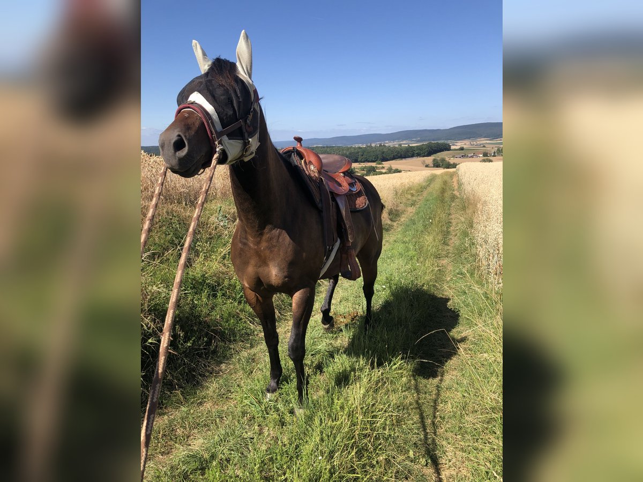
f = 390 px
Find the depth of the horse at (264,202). 2023 millimeters or so.
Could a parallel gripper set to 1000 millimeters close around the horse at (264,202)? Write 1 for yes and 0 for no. 1
